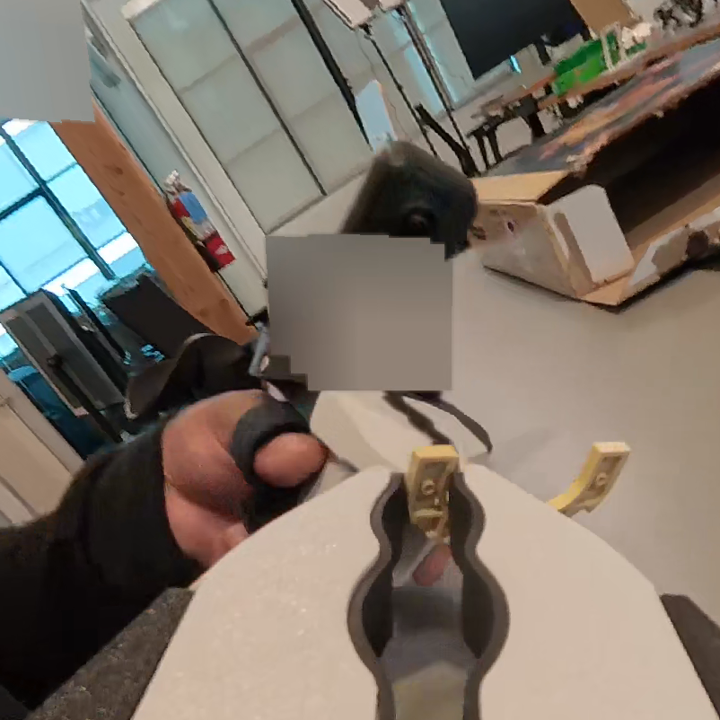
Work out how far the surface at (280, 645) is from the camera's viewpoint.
81 mm
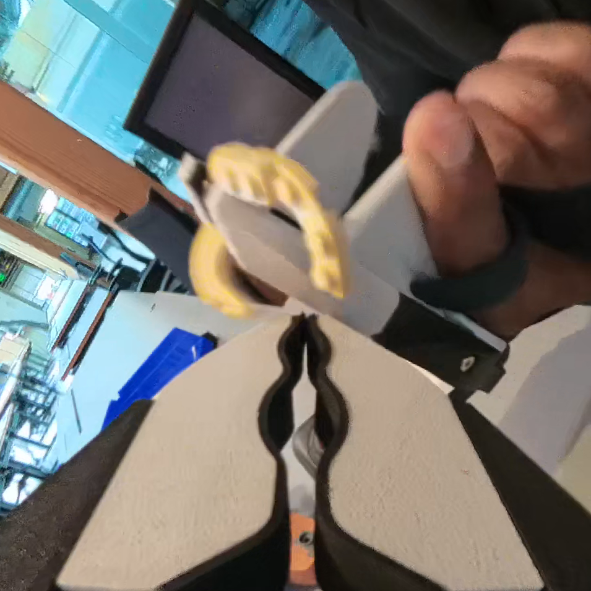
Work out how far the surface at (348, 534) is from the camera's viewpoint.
65 mm
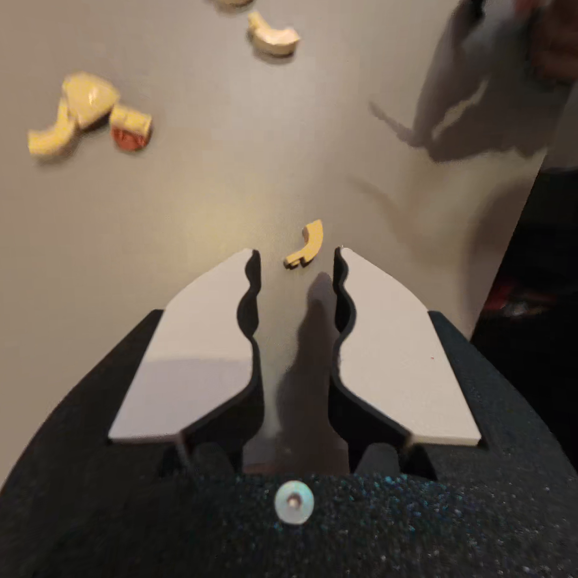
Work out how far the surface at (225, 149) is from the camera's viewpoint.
161 mm
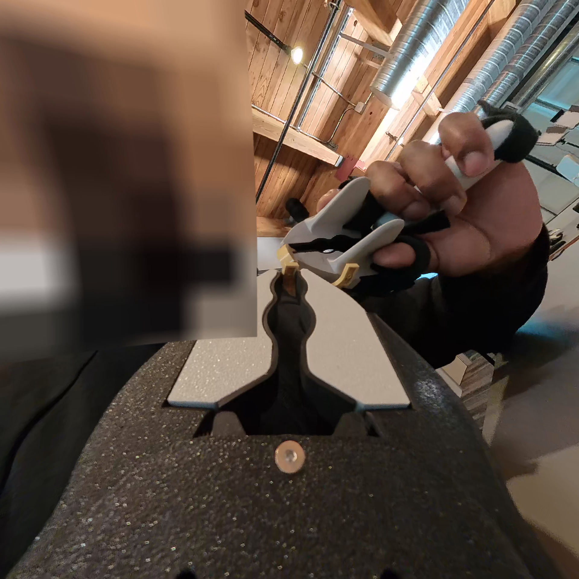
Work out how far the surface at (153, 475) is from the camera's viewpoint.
46 mm
